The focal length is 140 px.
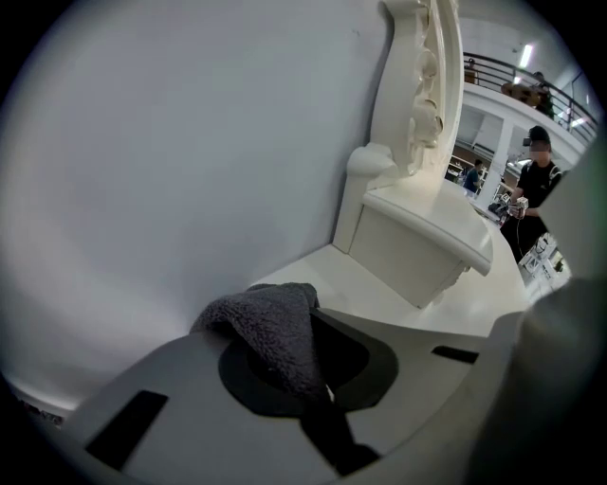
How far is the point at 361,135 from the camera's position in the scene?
12.8 cm

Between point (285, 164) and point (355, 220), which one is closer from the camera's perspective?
point (285, 164)

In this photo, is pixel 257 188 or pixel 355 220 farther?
pixel 355 220

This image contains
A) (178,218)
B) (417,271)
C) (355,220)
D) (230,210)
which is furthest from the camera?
(355,220)

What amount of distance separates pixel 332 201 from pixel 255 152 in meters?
0.099

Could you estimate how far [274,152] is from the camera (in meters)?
0.090

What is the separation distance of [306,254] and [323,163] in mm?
108

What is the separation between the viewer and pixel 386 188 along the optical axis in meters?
0.142

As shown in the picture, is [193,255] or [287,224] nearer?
[193,255]

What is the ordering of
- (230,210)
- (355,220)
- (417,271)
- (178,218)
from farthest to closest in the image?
(355,220), (417,271), (230,210), (178,218)

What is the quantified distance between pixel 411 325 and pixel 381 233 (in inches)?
4.02

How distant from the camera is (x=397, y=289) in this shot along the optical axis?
0.142 metres

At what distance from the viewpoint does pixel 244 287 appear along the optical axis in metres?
0.141

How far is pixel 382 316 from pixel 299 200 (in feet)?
0.462

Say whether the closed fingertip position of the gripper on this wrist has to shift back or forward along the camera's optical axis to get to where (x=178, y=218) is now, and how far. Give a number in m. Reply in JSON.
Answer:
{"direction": "back", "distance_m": 0.037}

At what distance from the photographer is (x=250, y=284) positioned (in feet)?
0.475

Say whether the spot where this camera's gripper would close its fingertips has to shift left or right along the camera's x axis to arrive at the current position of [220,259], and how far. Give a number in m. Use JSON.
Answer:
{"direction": "left", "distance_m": 0.075}

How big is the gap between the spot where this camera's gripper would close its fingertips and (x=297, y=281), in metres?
0.047

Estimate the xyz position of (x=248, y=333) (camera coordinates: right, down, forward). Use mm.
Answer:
(-32, 54, 72)

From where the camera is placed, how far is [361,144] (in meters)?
0.134

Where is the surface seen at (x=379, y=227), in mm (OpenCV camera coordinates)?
(81, -15, 140)

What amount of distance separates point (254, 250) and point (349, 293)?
4.20 inches

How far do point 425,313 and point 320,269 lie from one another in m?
0.134

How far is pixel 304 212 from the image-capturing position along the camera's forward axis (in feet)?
0.463

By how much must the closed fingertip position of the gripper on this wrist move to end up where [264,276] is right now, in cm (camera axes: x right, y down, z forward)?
(-5.1, -1.6, 4.3)

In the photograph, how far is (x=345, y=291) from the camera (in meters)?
0.147

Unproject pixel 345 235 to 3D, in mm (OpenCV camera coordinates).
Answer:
(55, -8, 179)
